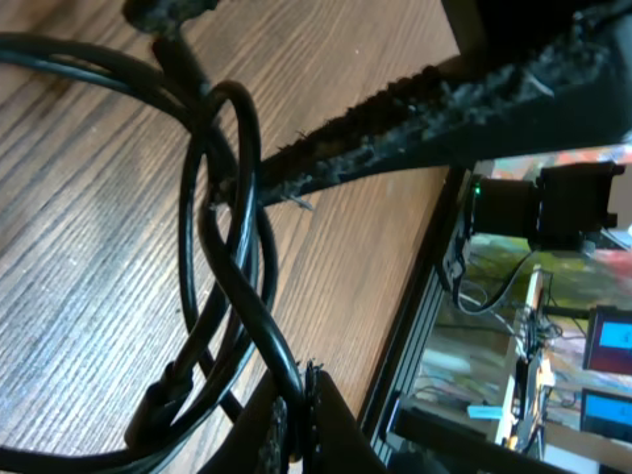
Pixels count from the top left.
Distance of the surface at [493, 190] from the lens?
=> approx. 45.7 cm
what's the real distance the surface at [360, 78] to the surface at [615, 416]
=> approx. 210.9 cm
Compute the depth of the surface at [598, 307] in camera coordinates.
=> approx. 142.4 cm
